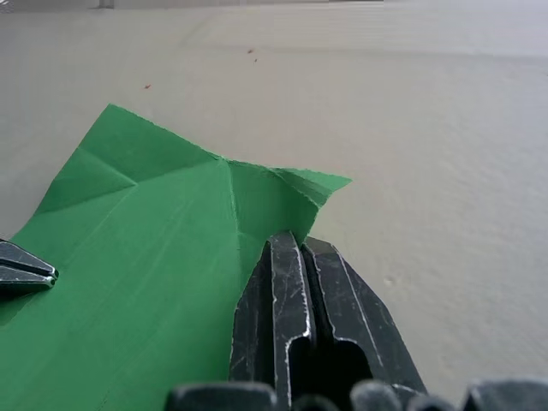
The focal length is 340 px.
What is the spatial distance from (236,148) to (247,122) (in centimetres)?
1.7

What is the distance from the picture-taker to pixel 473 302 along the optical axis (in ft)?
0.28

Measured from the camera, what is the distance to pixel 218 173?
0.451 ft

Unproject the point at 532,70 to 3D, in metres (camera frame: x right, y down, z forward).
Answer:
(0.098, -0.051, 0.125)

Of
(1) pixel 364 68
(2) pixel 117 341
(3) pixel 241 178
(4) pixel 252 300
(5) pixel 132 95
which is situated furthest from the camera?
(5) pixel 132 95

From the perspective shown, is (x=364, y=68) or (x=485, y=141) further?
(x=364, y=68)

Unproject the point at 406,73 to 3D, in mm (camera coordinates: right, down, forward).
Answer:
(57, -57, 143)

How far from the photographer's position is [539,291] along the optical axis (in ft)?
0.27

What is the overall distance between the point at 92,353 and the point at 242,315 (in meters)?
0.07

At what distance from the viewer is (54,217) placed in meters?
0.16

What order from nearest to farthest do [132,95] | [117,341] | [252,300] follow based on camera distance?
[252,300]
[117,341]
[132,95]

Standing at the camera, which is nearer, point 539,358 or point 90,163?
point 539,358

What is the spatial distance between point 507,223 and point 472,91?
2.36 inches

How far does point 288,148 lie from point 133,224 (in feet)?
0.23

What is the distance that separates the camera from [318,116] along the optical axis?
0.14m

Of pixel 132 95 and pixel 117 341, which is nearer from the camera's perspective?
pixel 117 341

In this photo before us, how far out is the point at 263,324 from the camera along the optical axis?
0.06 m

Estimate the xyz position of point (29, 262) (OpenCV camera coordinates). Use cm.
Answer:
(-9.6, 2.3, 13.1)

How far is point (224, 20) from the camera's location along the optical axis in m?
0.22

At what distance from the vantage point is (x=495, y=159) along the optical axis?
0.353 ft

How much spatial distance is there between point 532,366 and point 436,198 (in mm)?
50

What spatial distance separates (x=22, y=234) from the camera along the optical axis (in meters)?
0.15
